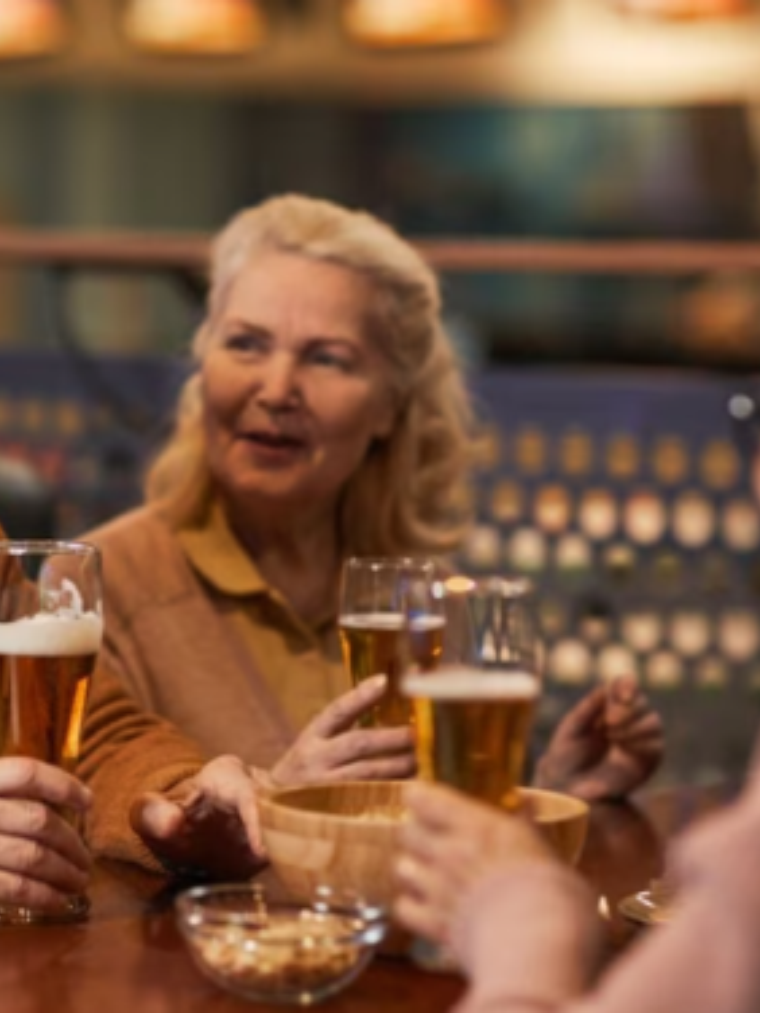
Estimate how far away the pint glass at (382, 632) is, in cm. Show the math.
Edges: (389, 557), (378, 727)
Physical size ~ 9.8 cm
Apparent size = sqrt((389 - 378)**2 + (727 - 557)**2) = 170 px
Focal length ~ 3720 px
Depth = focal length * physical size / apparent size = 3720 * 9.8 / 170 = 214.4 cm
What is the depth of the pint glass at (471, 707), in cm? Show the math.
Edges: (492, 576), (492, 804)
Physical size ~ 11.0 cm
Apparent size = 804 - 576 = 228 px
Depth = focal length * physical size / apparent size = 3720 * 11.0 / 228 = 179.5 cm
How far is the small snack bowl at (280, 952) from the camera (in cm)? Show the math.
Edges: (174, 902), (385, 936)
Physical size ~ 10.3 cm
Apparent size = sqrt((385 - 174)**2 + (936 - 902)**2) = 214 px
Depth = focal length * physical size / apparent size = 3720 * 10.3 / 214 = 179.0 cm
